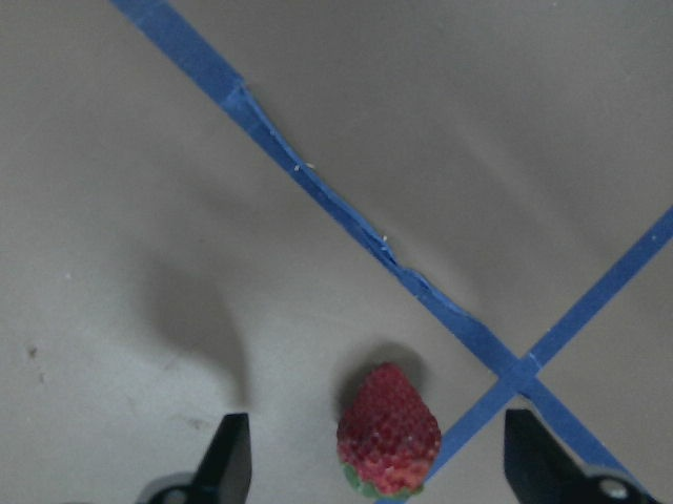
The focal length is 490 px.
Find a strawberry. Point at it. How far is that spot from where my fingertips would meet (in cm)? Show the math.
Where the fingertips would meet: at (375, 429), depth ≈ 16.0 cm
Strawberry: at (389, 438), depth ≈ 14.4 cm
Forward = object depth − fingertip depth = 14.4 − 16.0 = -1.6 cm
Right of the fingertips ≈ 0.3 cm
Down from the fingertips ≈ -0.3 cm
Total distance = √(forward² + right² + down²) = √((-1.6)² + 0.3² + (-0.3)²) = 1.7 cm
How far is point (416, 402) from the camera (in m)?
0.154
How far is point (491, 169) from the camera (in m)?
0.154
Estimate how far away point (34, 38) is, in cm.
11.9
